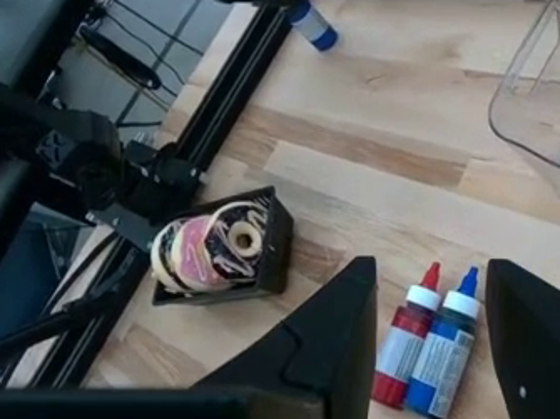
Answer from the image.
The point at (59, 368) sits deeper in the scene than the point at (397, 54), by 14.4 cm.
The depth at the point at (154, 19) is 357.0 cm.
The nearer to the camera, of the point at (460, 356) and the point at (263, 139), is the point at (460, 356).
The distance between the lens and the point at (502, 404) is 38.7 cm.
From where the picture was taken, the point at (527, 32) is about 50.6 cm away.
The Euclidean distance from the point at (502, 404) to the point at (460, 356) measures 4.6 cm.
